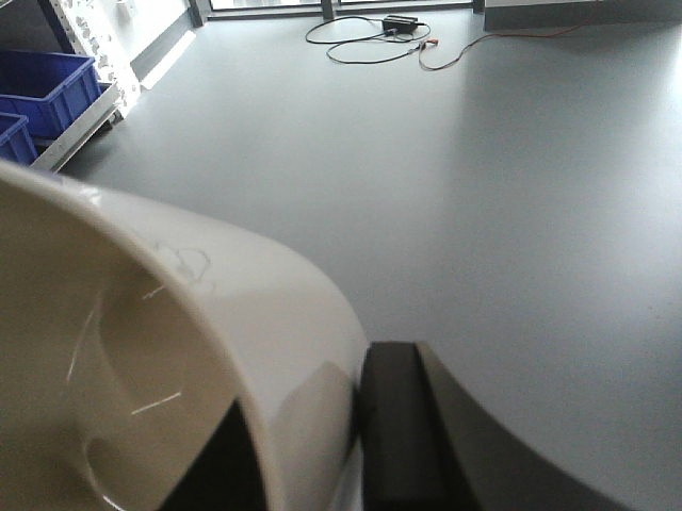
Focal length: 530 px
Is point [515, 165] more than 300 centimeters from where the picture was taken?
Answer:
No.
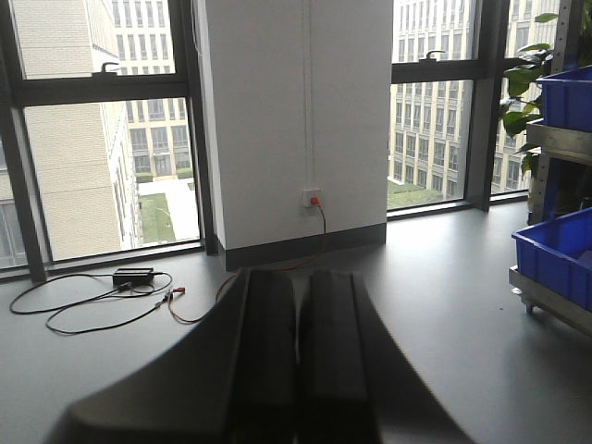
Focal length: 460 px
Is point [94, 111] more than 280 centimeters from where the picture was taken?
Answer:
No.
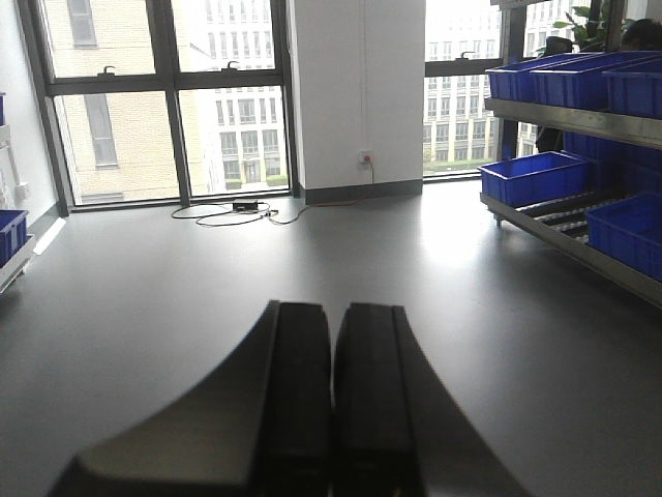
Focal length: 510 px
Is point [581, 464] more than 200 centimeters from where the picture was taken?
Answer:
No.
